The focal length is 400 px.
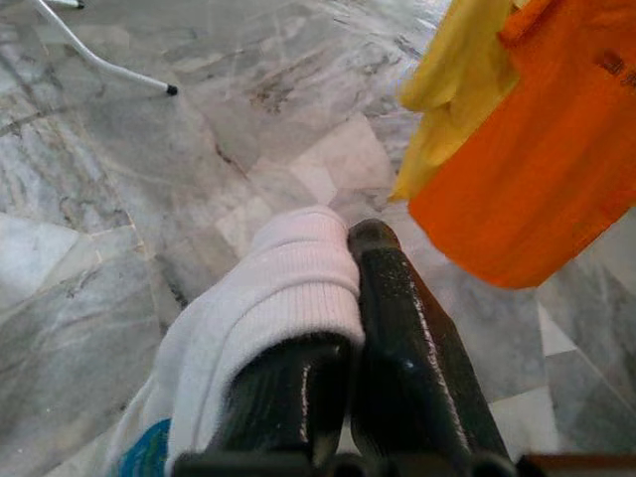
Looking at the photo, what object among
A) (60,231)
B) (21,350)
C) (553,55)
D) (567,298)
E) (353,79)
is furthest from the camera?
(353,79)

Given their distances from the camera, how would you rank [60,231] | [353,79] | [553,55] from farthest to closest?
[353,79] > [60,231] > [553,55]

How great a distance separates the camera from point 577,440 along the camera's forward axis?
0.856m

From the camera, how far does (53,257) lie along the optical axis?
0.861 metres

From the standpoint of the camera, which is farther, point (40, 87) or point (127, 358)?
point (40, 87)

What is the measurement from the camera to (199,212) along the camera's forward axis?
99.6cm

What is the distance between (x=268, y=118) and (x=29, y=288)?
77.4 cm

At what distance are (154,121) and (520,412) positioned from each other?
46.28 inches

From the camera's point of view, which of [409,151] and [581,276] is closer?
[409,151]

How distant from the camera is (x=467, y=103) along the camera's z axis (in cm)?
73.9

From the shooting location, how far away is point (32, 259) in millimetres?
850

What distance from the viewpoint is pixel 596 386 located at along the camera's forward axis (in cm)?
93.9

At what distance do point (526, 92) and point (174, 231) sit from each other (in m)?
0.767

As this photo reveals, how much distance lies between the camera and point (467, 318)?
0.973m

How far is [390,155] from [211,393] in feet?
4.095

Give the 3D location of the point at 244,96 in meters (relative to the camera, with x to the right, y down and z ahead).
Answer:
(-0.238, -0.441, 1.295)

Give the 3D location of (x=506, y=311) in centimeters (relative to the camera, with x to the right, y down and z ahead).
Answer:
(46.8, 19.3, 100.9)

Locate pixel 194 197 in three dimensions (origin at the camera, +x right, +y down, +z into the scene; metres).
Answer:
(-0.315, -0.093, 1.019)

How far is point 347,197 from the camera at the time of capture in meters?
1.126

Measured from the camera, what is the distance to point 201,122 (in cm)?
118.2

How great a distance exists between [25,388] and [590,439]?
3.682ft

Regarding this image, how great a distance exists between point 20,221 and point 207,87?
661mm
